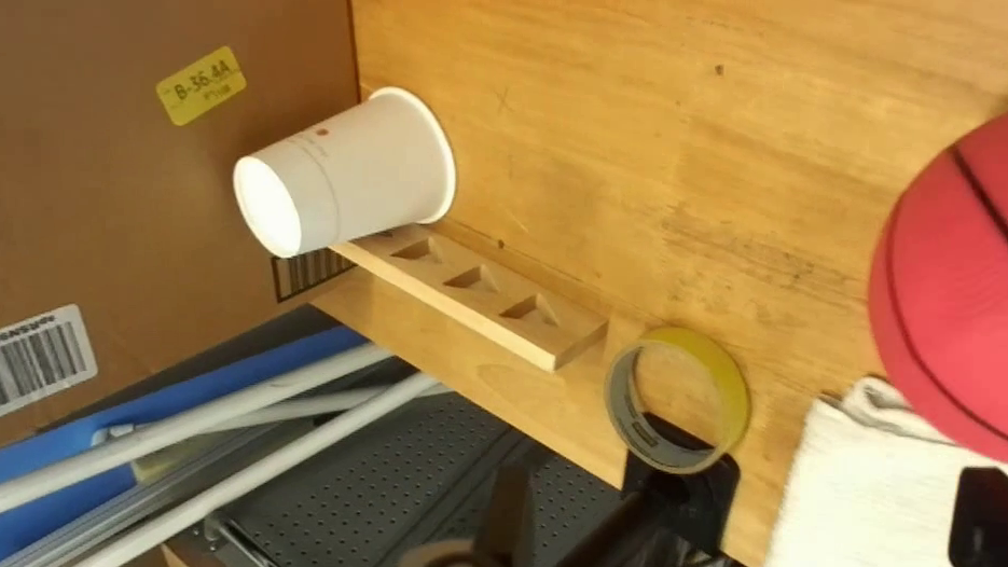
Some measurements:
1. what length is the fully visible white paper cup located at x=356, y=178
12.9 centimetres
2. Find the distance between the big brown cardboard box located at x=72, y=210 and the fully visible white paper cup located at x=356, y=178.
14.4 centimetres
